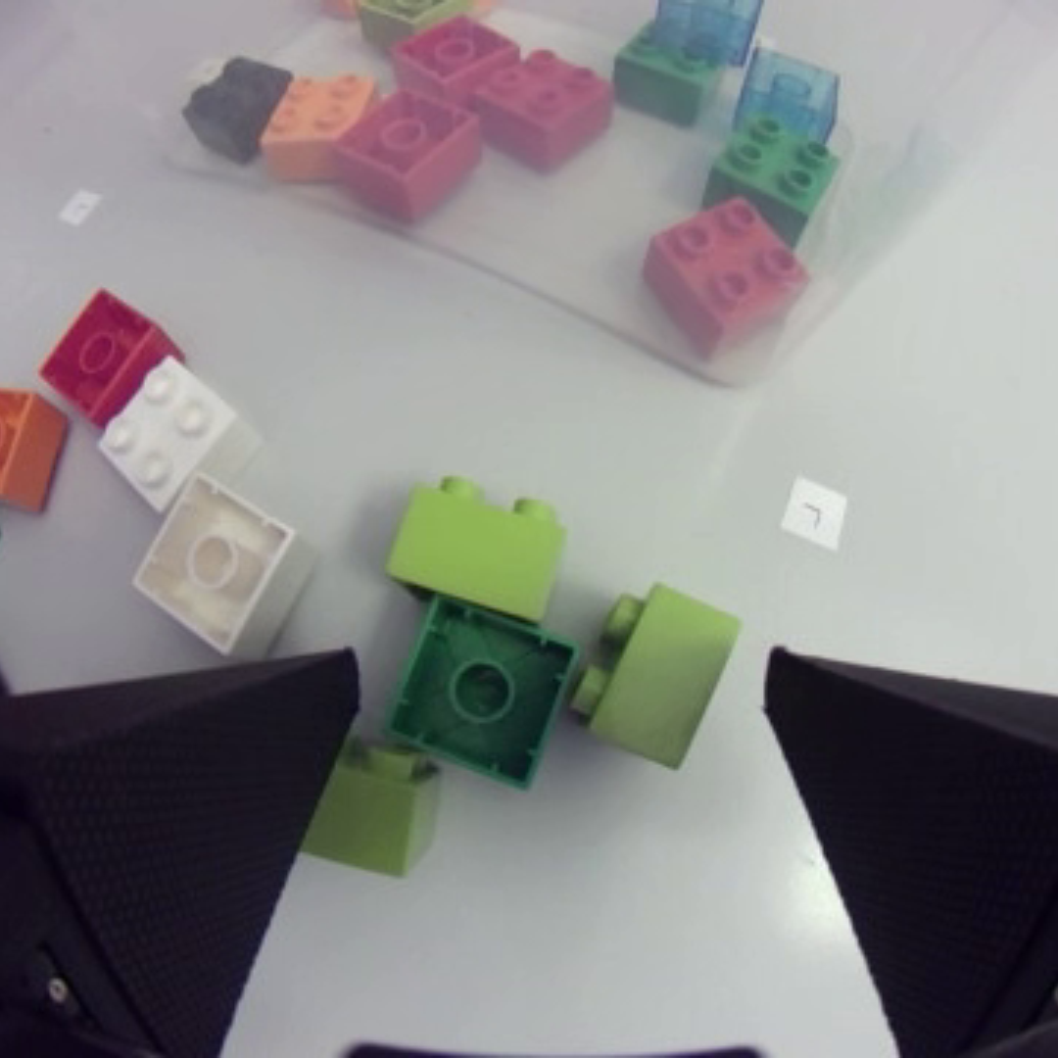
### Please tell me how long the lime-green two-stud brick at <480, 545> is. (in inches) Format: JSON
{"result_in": 1.2}

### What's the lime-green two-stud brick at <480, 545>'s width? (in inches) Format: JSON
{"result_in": 0.8}

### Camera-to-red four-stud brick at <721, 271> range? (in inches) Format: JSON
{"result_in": 5.0}

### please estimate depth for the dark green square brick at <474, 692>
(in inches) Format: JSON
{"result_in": 5.2}

